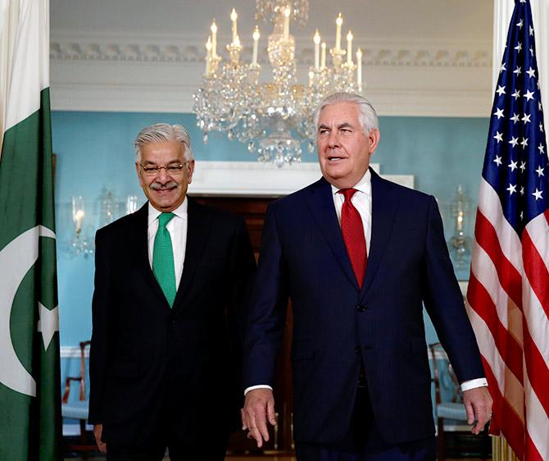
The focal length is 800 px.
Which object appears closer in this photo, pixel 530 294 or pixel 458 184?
pixel 530 294

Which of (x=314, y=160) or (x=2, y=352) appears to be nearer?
(x=2, y=352)

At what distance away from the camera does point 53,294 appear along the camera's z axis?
2939mm

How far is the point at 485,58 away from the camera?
7.28 metres

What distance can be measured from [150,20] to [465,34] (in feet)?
8.92

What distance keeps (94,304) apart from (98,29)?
4451 mm

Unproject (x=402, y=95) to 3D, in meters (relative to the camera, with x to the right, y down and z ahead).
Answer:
(1.19, -1.25, 7.38)

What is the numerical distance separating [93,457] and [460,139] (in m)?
4.39

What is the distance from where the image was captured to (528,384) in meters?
2.99

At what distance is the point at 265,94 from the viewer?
527 cm

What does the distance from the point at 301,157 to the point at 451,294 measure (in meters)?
4.74

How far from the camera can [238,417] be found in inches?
120

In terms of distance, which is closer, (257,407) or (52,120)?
(257,407)

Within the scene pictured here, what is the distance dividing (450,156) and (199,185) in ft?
7.65

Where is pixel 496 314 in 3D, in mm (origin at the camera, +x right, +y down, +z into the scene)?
(901, 341, 3234)

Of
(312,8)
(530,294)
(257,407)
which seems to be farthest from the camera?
(312,8)

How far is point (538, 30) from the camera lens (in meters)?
3.40

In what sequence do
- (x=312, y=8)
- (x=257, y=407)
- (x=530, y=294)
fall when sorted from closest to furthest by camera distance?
(x=257, y=407) < (x=530, y=294) < (x=312, y=8)

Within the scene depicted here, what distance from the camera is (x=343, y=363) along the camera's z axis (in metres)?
2.58

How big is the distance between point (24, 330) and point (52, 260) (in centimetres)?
28

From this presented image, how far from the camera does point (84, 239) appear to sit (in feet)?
23.8

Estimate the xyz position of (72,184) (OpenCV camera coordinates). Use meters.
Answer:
(-1.85, -0.42, 7.30)

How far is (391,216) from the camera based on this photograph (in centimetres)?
270
